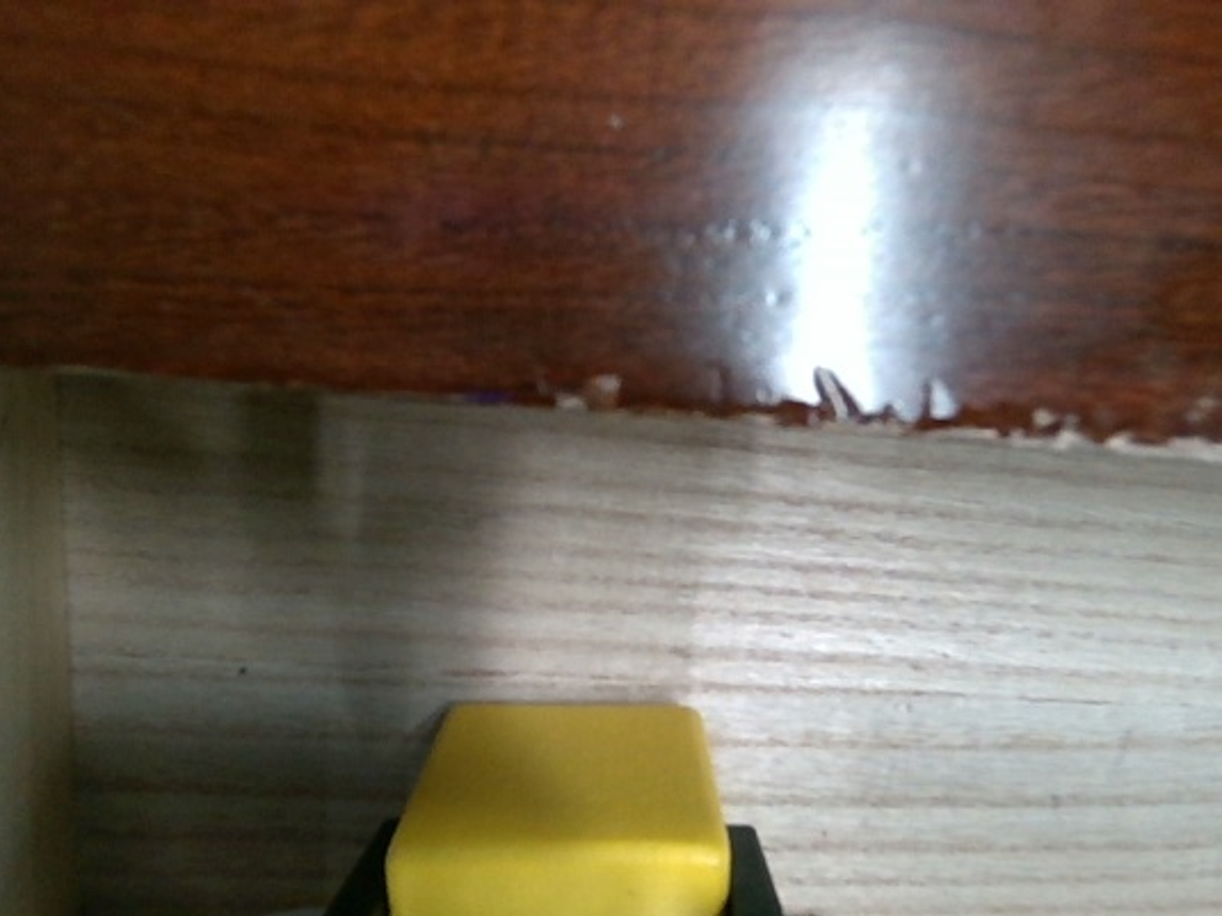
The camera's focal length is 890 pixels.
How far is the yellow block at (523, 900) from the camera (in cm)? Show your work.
Actual size ≈ 4.7 cm
Endpoints: (389, 900), (722, 900)
Size in pixels = 722 − 389 = 333 px
Distance from the camera = focal length × actual size ÷ size in pixels = 890 × 4.7 ÷ 333 = 12.6 cm
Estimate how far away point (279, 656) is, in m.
0.168
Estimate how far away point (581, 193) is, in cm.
8.1
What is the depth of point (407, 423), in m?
0.163
